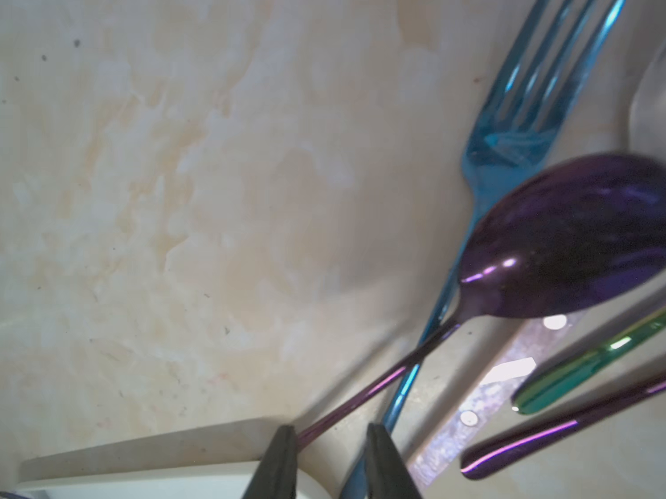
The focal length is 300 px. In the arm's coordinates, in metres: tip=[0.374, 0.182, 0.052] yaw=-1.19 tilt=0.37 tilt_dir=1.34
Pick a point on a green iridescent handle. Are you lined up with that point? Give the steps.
Green iridescent handle: pixel (632, 342)
Where the gripper would land: (374, 358)
Gap right in the picture ≈ 0.084 m
Gap up in the picture ≈ 0.022 m
Picture right, in the arm's axes = (cos(yaw), sin(yaw)) = (cos(-1.19), sin(-1.19)) = (0.372, -0.928)
Picture up, in the arm's axes = (-sin(yaw), cos(yaw)) = (0.928, 0.372)
Move = gap right × picture right + gap up × picture up = 0.084 × (0.372, -0.928) + 0.022 × (0.928, 0.372) = (0.052, -0.070) m
New position = tip + move = (0.374, 0.182) + (0.052, -0.070) = (0.426, 0.112) m
Length of the move = √(0.052² + (-0.070)²) = 0.087 m
Lined up (within 0.02 m)? 0.087 ≥ 0.02, so no
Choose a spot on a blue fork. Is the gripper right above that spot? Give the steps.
Blue fork: pixel (514, 129)
Where the gripper would land: (374, 358)
Gap right in the picture ≈ 0.041 m
Gap up in the picture ≈ 0.084 m
Picture right, in the arm's axes = (cos(yaw), sin(yaw)) = (cos(-1.19), sin(-1.19)) = (0.372, -0.928)
Picture up, in the arm's axes = (-sin(yaw), cos(yaw)) = (0.928, 0.372)
Move = gap right × picture right + gap up × picture up = 0.041 × (0.372, -0.928) + 0.084 × (0.928, 0.372) = (0.093, -0.007) m
New position = tip + move = (0.374, 0.182) + (0.093, -0.007) = (0.467, 0.175) m
Length of the move = √(0.093² + (-0.007)²) = 0.093 m
Lined up (within 0.02 m)? 0.093 ≥ 0.02, so no
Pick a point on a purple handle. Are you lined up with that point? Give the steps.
Purple handle: pixel (608, 406)
Where the gripper would land: (374, 358)
Gap right in the picture ≈ 0.082 m
Gap up in the picture ≈ -0.002 m
Picture right, in the arm's axes = (cos(yaw), sin(yaw)) = (cos(-1.19), sin(-1.19)) = (0.372, -0.928)
Picture up, in the arm's axes = (-sin(yaw), cos(yaw)) = (0.928, 0.372)
Move = gap right × picture right + gap up × picture up = 0.082 × (0.372, -0.928) + (-0.002) × (0.928, 0.372) = (0.029, -0.077) m
New position = tip + move = (0.374, 0.182) + (0.029, -0.077) = (0.403, 0.105) m
Length of the move = √(0.029² + (-0.077)²) = 0.082 m
Lined up (within 0.02 m)? 0.082 ≥ 0.02, so no
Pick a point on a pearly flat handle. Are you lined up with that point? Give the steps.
Pearly flat handle: pixel (483, 393)
Where the gripper would land: (374, 358)
Gap right in the picture ≈ 0.043 m
Gap up in the picture ≈ -0.006 m
Picture right, in the arm's axes = (cos(yaw), sin(yaw)) = (cos(-1.19), sin(-1.19)) = (0.372, -0.928)
Picture up, in the arm's axes = (-sin(yaw), cos(yaw)) = (0.928, 0.372)
Move = gap right × picture right + gap up × picture up = 0.043 × (0.372, -0.928) + (-0.006) × (0.928, 0.372) = (0.010, -0.042) m
New position = tip + move = (0.374, 0.182) + (0.010, -0.042) = (0.384, 0.140) m
Length of the move = √(0.010² + (-0.042)²) = 0.043 m
Lined up (within 0.02 m)? 0.043 ≥ 0.02, so no
